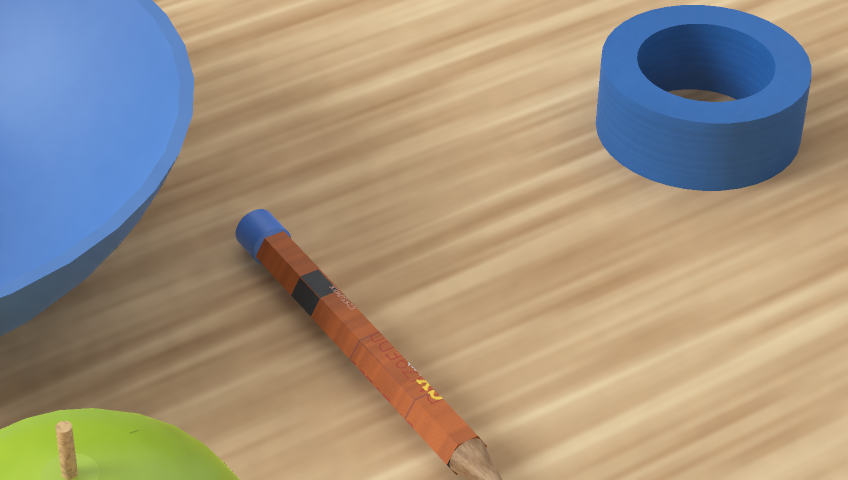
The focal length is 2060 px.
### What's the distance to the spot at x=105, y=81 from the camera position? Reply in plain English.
Approximately 45.9 cm.

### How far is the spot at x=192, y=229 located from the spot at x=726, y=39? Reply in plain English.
approx 13.6 cm

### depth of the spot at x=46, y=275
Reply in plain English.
Depth: 38.1 cm.

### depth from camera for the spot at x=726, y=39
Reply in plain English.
The depth is 49.0 cm.

